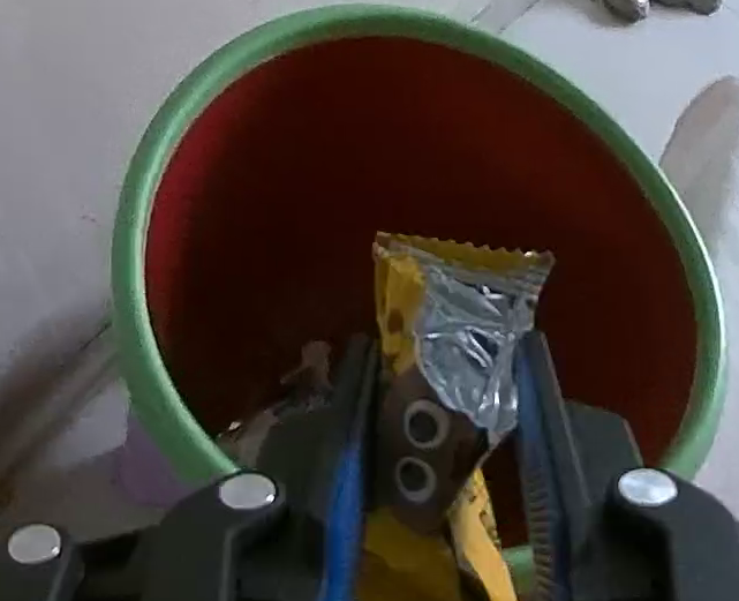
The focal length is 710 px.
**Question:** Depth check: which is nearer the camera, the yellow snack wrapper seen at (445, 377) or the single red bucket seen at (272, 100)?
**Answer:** the yellow snack wrapper

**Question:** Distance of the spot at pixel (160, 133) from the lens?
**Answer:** 25.0cm

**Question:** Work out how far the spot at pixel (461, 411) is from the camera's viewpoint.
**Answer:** 10.1cm

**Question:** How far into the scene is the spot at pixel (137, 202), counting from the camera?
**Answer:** 24.0cm

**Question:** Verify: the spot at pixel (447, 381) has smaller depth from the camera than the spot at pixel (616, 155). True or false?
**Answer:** true

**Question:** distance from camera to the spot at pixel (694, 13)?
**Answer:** 113.8cm

